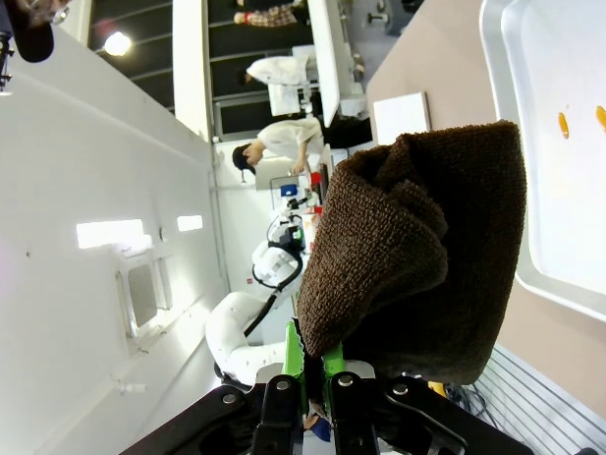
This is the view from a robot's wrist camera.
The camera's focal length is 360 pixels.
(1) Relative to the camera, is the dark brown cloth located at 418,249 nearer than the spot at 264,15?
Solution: yep
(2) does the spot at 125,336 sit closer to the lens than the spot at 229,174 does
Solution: yep
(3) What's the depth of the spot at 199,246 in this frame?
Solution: 16.5 ft from the camera.
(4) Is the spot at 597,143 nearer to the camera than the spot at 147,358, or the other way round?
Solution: The spot at 597,143 is the nearer one.
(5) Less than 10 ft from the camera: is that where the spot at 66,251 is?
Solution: yep
